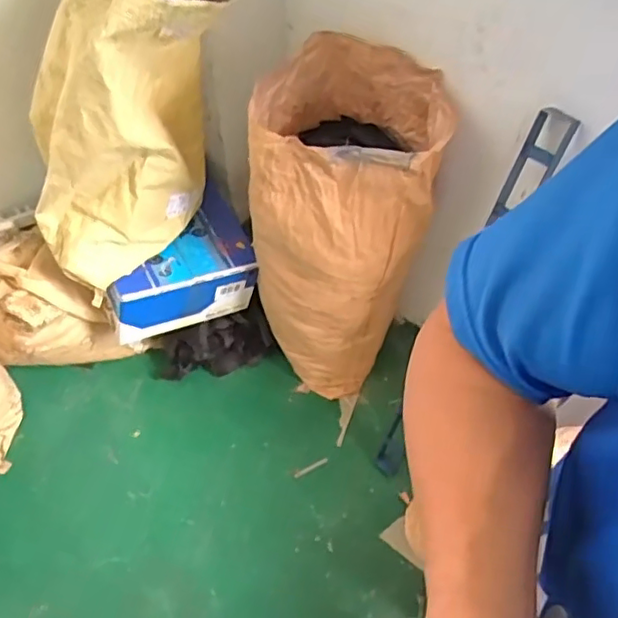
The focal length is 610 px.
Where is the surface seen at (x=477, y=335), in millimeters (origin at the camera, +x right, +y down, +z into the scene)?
(88, 14, 317)

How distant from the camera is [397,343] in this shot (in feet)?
5.061

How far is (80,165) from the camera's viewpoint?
112.9 cm

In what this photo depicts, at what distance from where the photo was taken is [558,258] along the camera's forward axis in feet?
0.857

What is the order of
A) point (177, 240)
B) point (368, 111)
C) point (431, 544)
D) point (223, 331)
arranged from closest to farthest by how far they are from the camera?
point (431, 544) < point (368, 111) < point (177, 240) < point (223, 331)

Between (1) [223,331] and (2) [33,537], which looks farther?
(1) [223,331]

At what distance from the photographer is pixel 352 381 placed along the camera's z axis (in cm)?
153.5

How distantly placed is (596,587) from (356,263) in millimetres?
903

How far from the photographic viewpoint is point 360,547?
1362 millimetres

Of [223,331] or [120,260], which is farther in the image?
[223,331]

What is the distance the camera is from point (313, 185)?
1.052 m

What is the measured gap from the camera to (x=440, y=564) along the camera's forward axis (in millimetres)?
288

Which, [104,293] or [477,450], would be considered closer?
[477,450]

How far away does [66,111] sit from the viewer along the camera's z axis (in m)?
1.003

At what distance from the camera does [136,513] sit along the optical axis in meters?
1.365

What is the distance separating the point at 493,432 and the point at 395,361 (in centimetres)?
124.0

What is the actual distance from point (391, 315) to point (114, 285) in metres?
0.622

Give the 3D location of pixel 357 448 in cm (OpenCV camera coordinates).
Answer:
(11.9, 34.3, 149.0)

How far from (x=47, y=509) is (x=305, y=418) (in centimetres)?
61.6

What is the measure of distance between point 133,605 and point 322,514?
44.4 cm

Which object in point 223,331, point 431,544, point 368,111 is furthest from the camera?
point 223,331

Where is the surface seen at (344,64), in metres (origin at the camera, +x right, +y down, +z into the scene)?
(0.067, -0.464, 1.150)

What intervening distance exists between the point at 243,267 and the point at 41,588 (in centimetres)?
77.5
